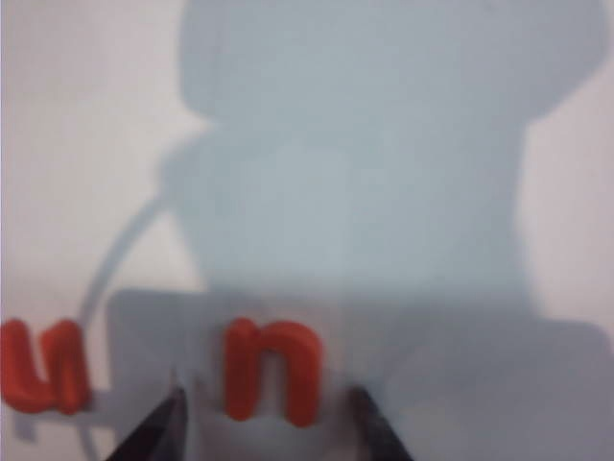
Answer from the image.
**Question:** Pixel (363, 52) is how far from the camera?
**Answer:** 8.5 cm

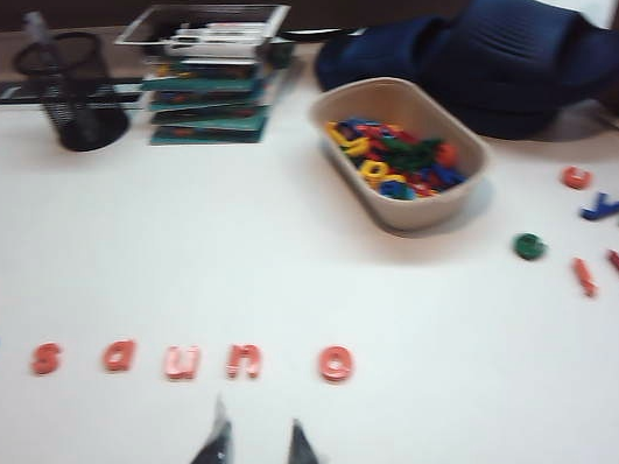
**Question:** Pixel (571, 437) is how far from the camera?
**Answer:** 32.0 cm

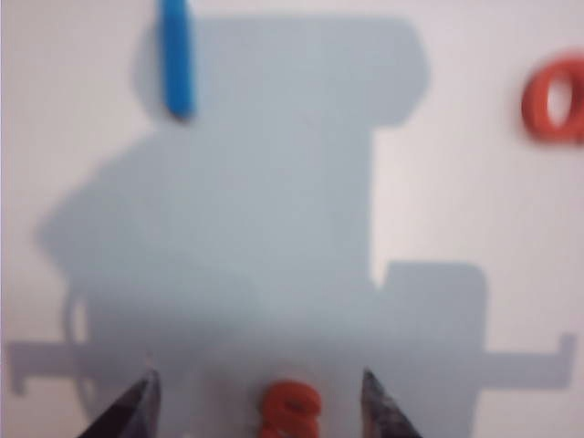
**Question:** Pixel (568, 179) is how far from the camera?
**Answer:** 11.8 cm

